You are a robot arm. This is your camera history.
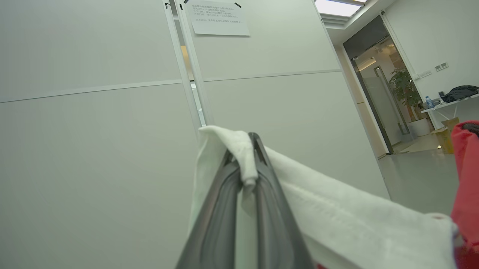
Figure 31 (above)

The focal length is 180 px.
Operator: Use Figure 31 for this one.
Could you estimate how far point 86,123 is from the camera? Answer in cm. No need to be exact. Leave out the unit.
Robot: 59
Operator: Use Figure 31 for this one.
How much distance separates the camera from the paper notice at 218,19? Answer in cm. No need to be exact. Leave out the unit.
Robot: 95
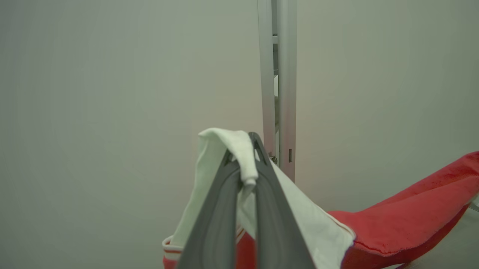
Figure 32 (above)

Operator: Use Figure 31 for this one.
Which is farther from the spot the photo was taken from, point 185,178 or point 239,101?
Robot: point 239,101
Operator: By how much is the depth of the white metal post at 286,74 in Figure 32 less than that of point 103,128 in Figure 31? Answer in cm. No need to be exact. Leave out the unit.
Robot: 21
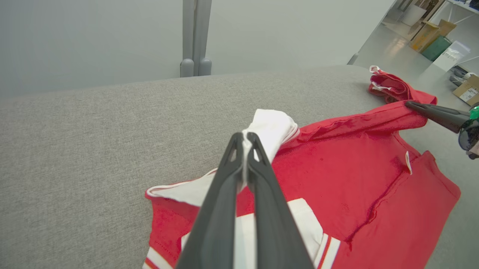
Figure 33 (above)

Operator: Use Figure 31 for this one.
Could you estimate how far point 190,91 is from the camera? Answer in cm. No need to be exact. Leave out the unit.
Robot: 77
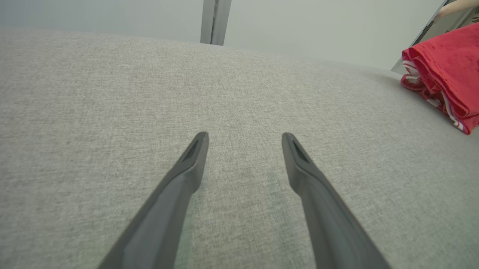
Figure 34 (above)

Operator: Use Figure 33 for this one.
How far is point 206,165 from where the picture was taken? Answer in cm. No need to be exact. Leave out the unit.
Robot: 21
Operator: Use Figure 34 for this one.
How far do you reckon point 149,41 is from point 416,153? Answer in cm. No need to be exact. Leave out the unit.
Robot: 35
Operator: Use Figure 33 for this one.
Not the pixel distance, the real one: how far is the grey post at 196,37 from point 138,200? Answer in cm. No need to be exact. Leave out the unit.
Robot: 51
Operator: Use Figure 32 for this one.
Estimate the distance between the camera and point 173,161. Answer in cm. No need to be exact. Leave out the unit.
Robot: 36
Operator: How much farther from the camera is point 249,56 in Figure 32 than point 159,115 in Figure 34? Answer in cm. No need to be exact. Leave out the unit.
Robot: 22
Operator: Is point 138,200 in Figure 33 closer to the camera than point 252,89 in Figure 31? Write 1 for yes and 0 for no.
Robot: 1
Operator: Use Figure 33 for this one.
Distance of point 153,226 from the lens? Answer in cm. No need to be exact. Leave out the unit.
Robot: 15
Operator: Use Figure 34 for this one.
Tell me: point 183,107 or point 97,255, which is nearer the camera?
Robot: point 97,255
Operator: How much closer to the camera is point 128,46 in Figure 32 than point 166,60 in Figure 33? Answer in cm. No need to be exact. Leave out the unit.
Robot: 24
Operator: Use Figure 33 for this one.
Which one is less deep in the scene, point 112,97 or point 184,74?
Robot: point 112,97
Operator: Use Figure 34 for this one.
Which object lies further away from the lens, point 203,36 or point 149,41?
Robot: point 203,36
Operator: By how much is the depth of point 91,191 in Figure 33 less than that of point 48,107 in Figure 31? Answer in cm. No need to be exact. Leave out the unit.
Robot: 39
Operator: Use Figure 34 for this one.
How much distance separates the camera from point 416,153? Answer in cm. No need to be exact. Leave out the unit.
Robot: 18
